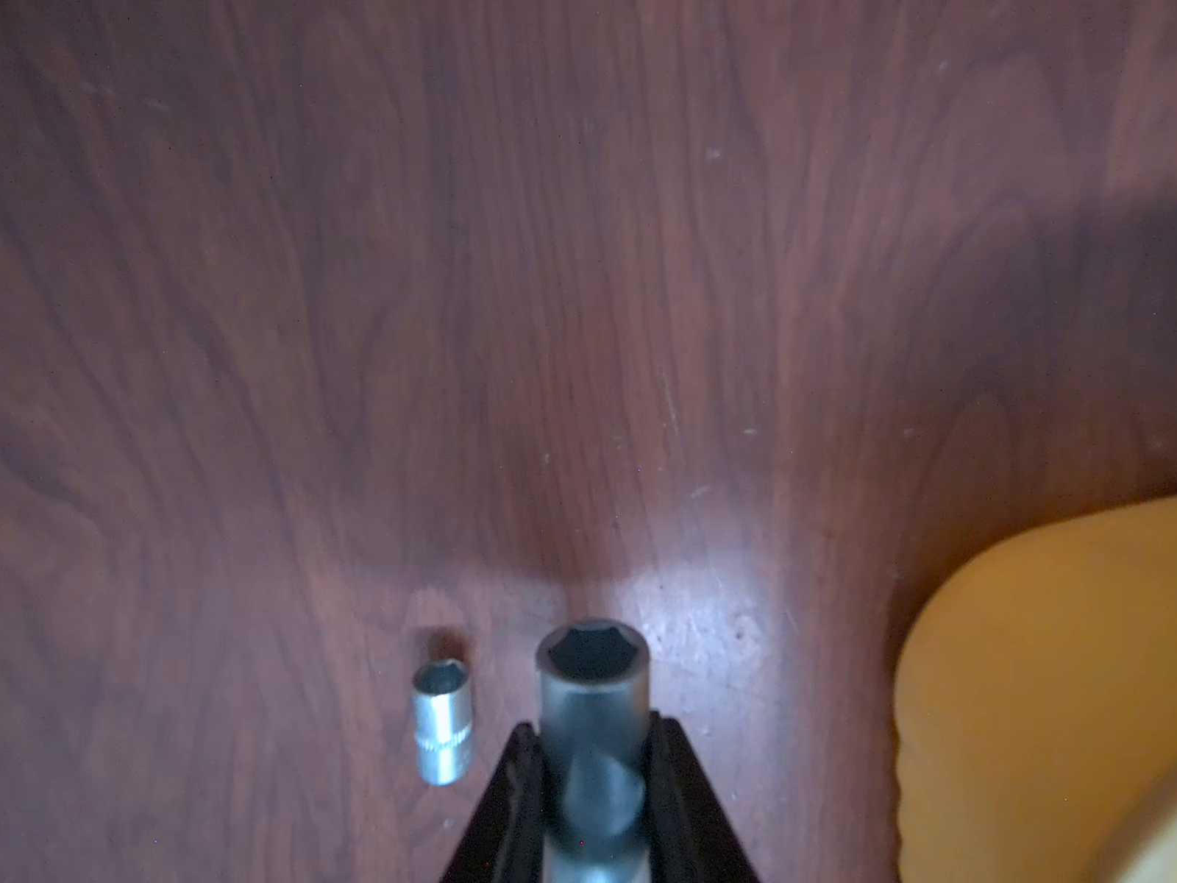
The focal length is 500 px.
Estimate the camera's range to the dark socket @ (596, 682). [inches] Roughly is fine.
3in

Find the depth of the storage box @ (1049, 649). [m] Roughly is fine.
0.09m

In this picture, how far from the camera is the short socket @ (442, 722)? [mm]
120mm

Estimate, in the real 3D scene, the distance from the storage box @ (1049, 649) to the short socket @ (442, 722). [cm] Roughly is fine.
13cm

